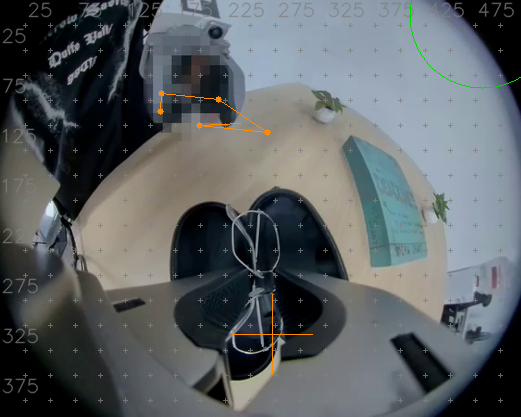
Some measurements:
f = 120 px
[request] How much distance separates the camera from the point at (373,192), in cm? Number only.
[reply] 15.5
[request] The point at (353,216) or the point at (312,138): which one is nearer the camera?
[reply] point at (353,216)
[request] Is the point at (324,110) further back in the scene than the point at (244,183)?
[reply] yes
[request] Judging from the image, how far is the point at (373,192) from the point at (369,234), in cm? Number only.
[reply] 6.8
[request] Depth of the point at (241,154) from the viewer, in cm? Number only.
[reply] 18.8
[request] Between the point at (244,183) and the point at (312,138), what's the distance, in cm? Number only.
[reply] 19.3
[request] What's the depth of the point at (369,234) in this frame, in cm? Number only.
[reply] 15.1
